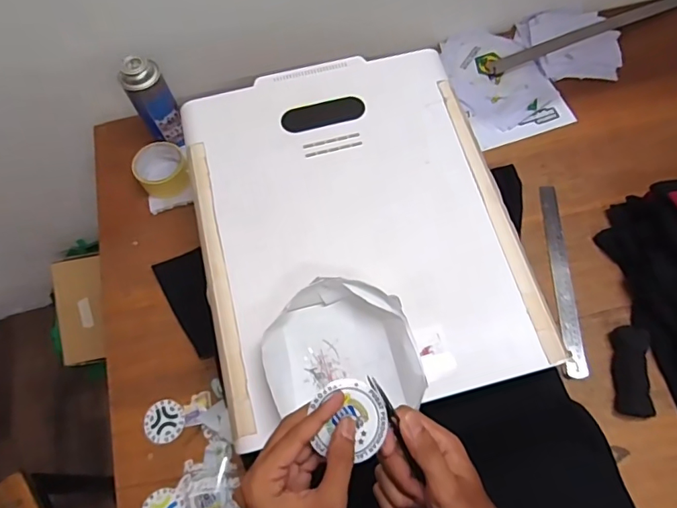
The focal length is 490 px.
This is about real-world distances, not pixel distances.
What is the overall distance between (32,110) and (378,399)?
5.543 feet

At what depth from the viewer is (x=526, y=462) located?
2.026 feet

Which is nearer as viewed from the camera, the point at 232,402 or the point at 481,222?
the point at 232,402

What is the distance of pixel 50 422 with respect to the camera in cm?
156.2

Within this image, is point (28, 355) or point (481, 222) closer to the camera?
point (481, 222)

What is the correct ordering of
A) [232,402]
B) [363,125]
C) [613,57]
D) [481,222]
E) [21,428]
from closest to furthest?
[232,402] → [481,222] → [363,125] → [613,57] → [21,428]

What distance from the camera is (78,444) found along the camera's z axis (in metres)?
1.503

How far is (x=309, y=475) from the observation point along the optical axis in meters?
0.415

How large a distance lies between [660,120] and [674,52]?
0.172 m

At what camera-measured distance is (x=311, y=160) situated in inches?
27.26

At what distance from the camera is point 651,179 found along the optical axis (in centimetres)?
83.2

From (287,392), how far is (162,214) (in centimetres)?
45.6

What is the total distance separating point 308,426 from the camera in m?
0.384

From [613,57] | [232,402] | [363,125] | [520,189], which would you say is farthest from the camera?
[613,57]

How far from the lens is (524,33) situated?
3.174 feet

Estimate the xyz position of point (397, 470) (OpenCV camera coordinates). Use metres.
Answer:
(0.049, 0.178, 0.405)

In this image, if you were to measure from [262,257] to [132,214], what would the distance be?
0.357 m

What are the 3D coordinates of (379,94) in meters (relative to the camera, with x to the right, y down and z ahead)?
(0.060, -0.235, 0.726)

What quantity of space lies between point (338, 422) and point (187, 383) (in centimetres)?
41.5

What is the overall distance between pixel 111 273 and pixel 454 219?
550 millimetres

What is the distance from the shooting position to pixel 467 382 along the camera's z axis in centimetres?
56.1

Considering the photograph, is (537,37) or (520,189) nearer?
(520,189)

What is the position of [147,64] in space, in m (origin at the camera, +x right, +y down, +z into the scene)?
(-0.302, -0.300, 0.793)
